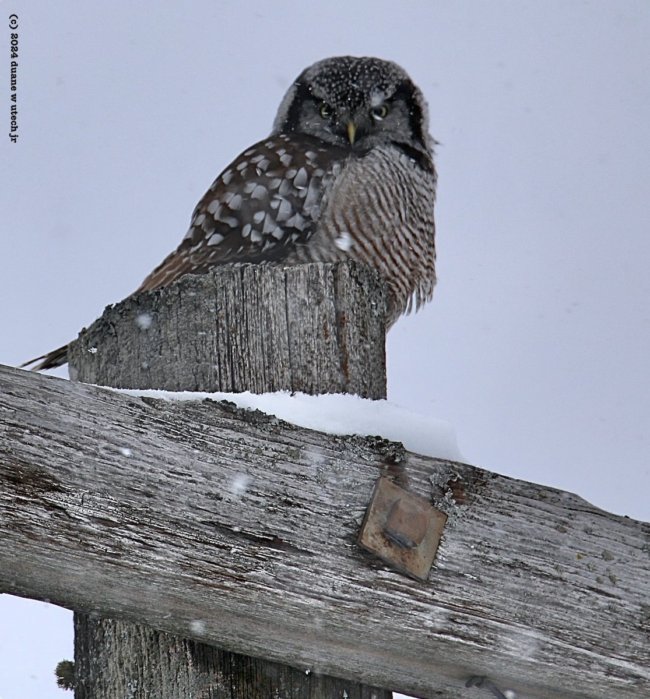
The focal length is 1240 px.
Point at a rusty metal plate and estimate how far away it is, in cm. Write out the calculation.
Location: (401, 529)
Edges: (375, 486), (428, 575)
Size in pixels = √((428 - 375)² + (575 - 486)²) = 104 px
Real size ≈ 7.6 cm
Distance from the camera = focal length · real size / size in pixels = 1240 · 7.6 / 104 = 90.6 cm
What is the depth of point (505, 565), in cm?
92.3
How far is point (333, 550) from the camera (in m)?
0.891
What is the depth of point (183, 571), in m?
0.858
